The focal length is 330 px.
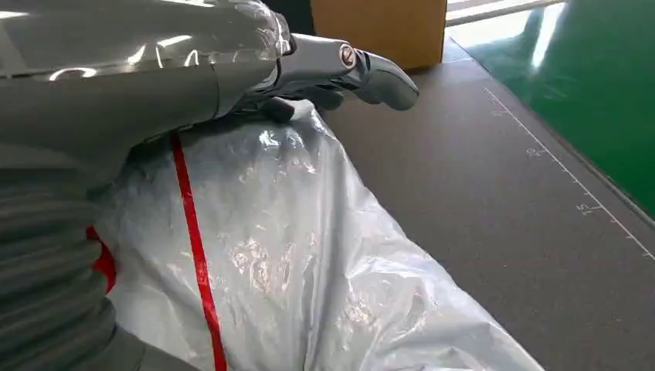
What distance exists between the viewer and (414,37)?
0.33 meters

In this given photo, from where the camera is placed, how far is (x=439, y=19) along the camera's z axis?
0.32 meters

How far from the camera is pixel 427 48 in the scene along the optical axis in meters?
0.33
